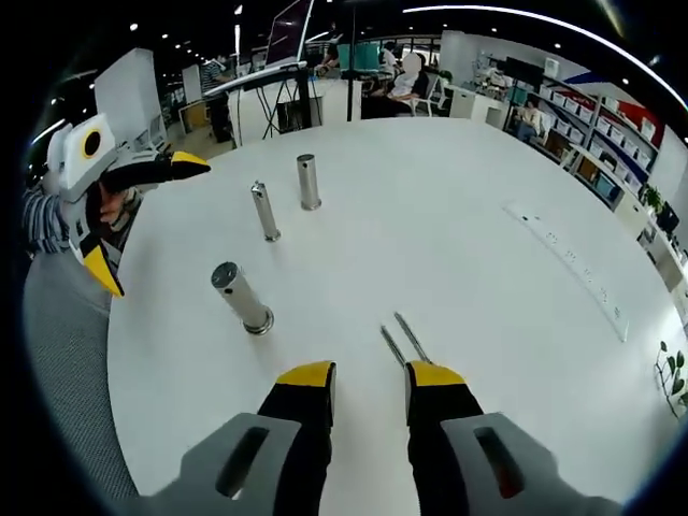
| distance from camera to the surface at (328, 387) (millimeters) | 85 |
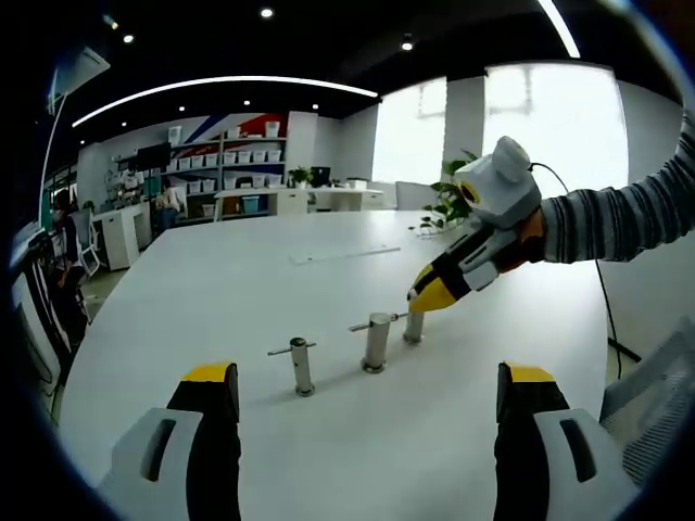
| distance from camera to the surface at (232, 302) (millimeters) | 316 |
